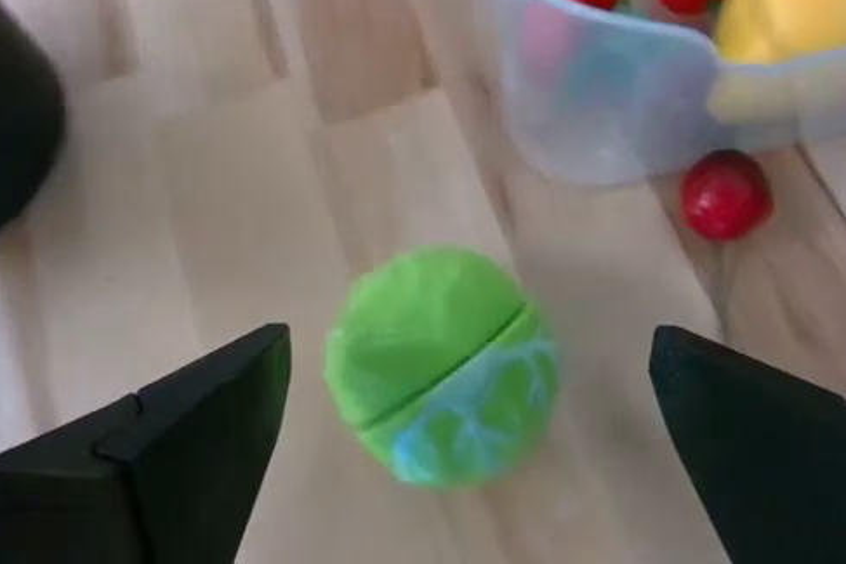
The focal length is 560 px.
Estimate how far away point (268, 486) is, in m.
0.138
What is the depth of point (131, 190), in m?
0.164
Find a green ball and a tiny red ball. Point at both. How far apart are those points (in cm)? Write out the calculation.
Green ball: pixel (442, 356), depth ~ 10.8 cm
Tiny red ball: pixel (725, 190), depth ~ 13.1 cm
Difference in the image plane ~ 7.5 cm
Depth difference = 13.1 - 10.8 = 2.3 cm
Distance = sqrt(difference in the image plane**2 + depth difference**2) = sqrt(7.5**2 + 2.3**2) = 7.8 cm
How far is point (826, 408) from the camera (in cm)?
7.2
